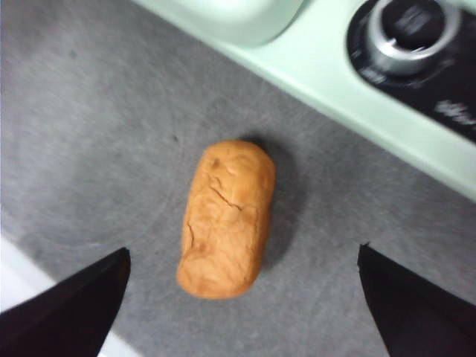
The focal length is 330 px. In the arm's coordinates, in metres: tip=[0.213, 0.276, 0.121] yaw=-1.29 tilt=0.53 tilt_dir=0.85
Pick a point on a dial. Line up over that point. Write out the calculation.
Dial: pixel (407, 30)
Spot straight below the gripper: (290, 234)
Error right in the picture: about 0.059 m
Error up in the picture: about 0.091 m
Picture right, in the arm's axes = (cos(yaw), sin(yaw)) = (cos(-1.29), sin(-1.29)) = (0.277, -0.961)
Picture up, in the arm's axes = (-sin(yaw), cos(yaw)) = (0.961, 0.277)
Move = error right * picture right + error up * picture up = 0.059 * (0.277, -0.961) + 0.091 * (0.961, 0.277) = (0.104, -0.031) m
Target = tip + move = (0.213, 0.276) + (0.104, -0.031) = (0.317, 0.245) m
Distance to move = sqrt(0.104^2 + (-0.031)^2) = 0.109 m
Lined up to begin with (within 0.02 m)? 0.109 >= 0.02, so no
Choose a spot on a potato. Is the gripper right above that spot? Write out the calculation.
Potato: pixel (227, 217)
Spot straight below the gripper: (290, 234)
Error right in the picture: about -0.026 m
Error up in the picture: about 0.012 m
Picture right, in the arm's axes = (cos(yaw), sin(yaw)) = (cos(-1.29), sin(-1.29)) = (0.277, -0.961)
Picture up, in the arm's axes = (-sin(yaw), cos(yaw)) = (0.961, 0.277)
Move = error right * picture right + error up * picture up = -0.026 * (0.277, -0.961) + 0.012 * (0.961, 0.277) = (0.004, 0.028) m
Target = tip + move = (0.213, 0.276) + (0.004, 0.028) = (0.217, 0.304) m
Distance to move = sqrt(0.004^2 + 0.028^2) = 0.028 m
Lined up (within 0.02 m)? 0.028 >= 0.02, so no
